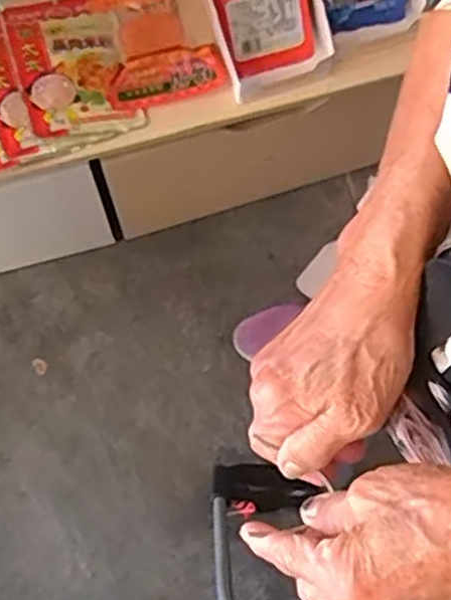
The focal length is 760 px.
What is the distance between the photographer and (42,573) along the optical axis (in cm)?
112.4

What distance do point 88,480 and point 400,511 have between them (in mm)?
923

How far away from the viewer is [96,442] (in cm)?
117.7

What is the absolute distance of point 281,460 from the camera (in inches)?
14.68

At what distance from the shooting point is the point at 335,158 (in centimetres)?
127.5

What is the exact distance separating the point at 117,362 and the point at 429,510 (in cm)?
95.4

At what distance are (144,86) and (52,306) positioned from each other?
43.5cm

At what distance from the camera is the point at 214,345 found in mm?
1218

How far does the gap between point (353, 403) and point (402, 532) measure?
0.060m

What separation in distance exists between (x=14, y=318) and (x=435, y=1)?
996 mm

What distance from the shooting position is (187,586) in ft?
3.710

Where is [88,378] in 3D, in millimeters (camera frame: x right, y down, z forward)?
(-223, 129, 1213)

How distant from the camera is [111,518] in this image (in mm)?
1153

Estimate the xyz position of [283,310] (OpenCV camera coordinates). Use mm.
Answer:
(93, 19, 1240)

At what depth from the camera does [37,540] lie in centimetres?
113.9

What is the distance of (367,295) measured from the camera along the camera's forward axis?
0.343 meters

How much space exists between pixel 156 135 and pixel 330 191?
432mm

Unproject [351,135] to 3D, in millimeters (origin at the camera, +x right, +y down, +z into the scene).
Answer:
(198, -258, 1227)
